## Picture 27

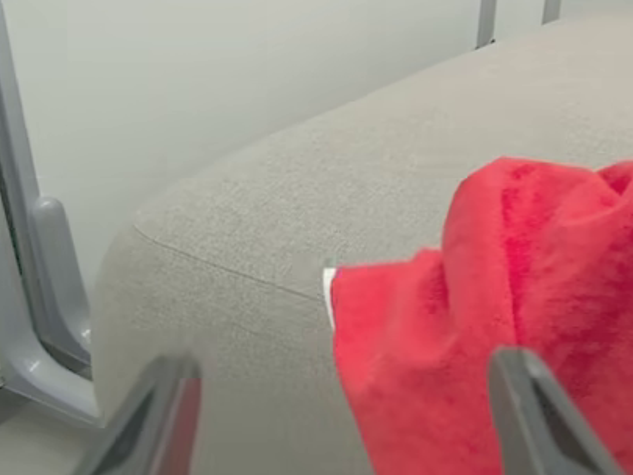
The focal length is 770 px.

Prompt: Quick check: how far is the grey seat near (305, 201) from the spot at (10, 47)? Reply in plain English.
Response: The grey seat near (305, 201) and the spot at (10, 47) sit about 40.7 centimeters from each other.

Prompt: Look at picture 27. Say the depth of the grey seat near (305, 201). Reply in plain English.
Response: The distance from the camera to the grey seat near (305, 201) comes out to 52.4 centimeters.

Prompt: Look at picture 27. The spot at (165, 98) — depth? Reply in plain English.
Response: The photo places the spot at (165, 98) at a depth of 94.3 centimeters.

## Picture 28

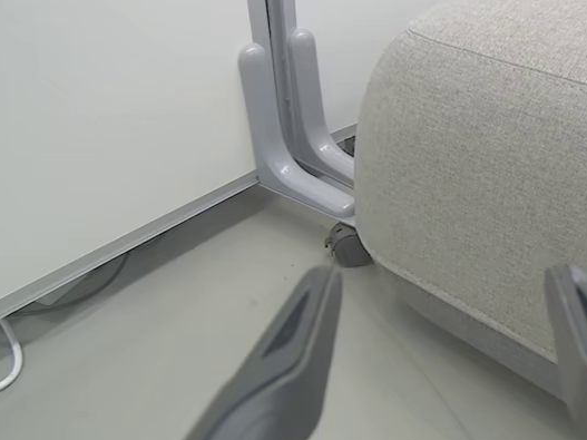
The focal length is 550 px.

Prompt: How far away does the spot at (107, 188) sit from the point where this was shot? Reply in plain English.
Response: Judging by eye, the spot at (107, 188) is 65.0 centimeters from the camera.

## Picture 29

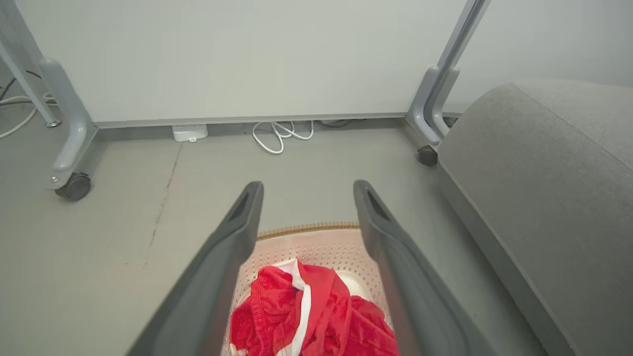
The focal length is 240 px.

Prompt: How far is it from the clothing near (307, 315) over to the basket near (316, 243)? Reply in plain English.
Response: distance from the clothing near (307, 315) to the basket near (316, 243) is roughly 12.7 centimeters

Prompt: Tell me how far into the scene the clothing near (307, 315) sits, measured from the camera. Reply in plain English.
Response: The clothing near (307, 315) is at a depth of 29.8 centimeters.

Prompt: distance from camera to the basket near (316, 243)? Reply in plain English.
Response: From where the picture was taken, the basket near (316, 243) is about 41.0 centimeters away.

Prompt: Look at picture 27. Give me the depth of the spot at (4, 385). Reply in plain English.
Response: The depth of the spot at (4, 385) is 84.8 centimeters.

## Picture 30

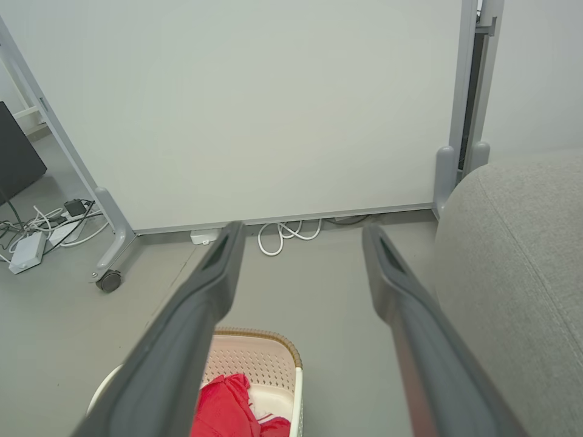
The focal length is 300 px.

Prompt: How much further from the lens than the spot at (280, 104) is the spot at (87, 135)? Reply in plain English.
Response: The spot at (87, 135) is more remote from the camera than the spot at (280, 104) by 10.9 centimeters.

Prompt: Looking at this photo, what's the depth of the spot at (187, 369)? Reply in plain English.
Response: The spot at (187, 369) lies at roughly 6.4 centimeters from the camera.

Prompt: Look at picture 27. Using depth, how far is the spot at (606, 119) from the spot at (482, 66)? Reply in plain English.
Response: The spot at (606, 119) and the spot at (482, 66) sit about 22.0 centimeters from each other.

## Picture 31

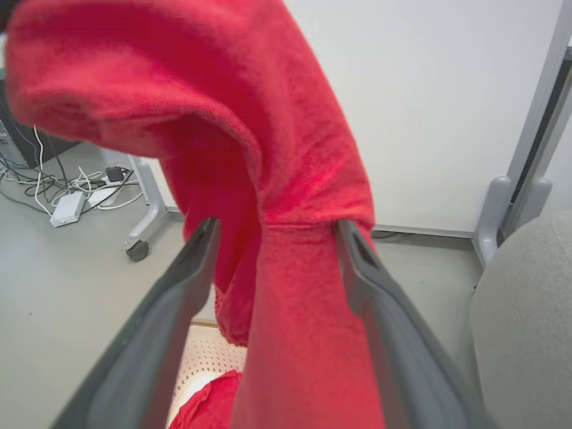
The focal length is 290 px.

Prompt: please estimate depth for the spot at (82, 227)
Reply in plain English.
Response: From the viewpoint of this photo, the spot at (82, 227) is 105.6 centimeters away.

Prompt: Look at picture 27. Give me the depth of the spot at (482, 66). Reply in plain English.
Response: In camera coordinates, the spot at (482, 66) has a depth of 80.9 centimeters.

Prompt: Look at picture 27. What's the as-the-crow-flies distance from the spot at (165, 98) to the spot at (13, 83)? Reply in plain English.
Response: Straight-line distance, the spot at (165, 98) to the spot at (13, 83): 20.1 centimeters.

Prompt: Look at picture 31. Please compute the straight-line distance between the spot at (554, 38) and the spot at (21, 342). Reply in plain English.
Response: Between the spot at (554, 38) and the spot at (21, 342), the distance is 129.5 centimeters.

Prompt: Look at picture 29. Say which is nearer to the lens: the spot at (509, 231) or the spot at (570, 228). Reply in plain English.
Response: The spot at (509, 231) and the spot at (570, 228) differ in depth, and the closer of them is the spot at (570, 228).

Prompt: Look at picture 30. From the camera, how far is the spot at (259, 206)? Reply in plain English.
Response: Relative to the camera, the spot at (259, 206) sits at a depth of 86.4 centimeters.

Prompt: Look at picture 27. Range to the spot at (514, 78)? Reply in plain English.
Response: The camera is separated from the spot at (514, 78) by 74.7 centimeters.

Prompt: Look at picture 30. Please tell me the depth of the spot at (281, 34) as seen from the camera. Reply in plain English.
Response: In camera coordinates, the spot at (281, 34) has a depth of 59.5 centimeters.

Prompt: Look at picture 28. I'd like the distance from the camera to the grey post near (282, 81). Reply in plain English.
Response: From where the picture was taken, the grey post near (282, 81) is about 76.4 centimeters away.

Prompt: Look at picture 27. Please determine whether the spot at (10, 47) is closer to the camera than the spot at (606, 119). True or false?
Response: False.

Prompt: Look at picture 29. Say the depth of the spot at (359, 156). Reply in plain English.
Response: Looking through the camera, the spot at (359, 156) is about 75.4 centimeters away.

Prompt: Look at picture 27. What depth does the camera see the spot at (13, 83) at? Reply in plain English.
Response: Judging by eye, the spot at (13, 83) is 77.9 centimeters from the camera.

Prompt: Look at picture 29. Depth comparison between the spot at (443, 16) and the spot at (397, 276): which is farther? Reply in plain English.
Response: From the camera's viewpoint, the farther of the spot at (443, 16) and the spot at (397, 276) is the spot at (443, 16).

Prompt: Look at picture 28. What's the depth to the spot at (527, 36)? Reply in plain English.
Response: The photo places the spot at (527, 36) at a depth of 37.0 centimeters.

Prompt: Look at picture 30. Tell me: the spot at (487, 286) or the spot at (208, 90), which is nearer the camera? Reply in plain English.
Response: Weighing the spot at (487, 286) against the spot at (208, 90) for camera distance, the nearer is the spot at (487, 286).

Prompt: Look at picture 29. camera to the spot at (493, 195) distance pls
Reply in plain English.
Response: The estimated depth of the spot at (493, 195) from the camera is 45.9 centimeters.

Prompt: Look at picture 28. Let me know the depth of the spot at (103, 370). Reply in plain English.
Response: The camera sees the spot at (103, 370) at a depth of 63.3 centimeters.

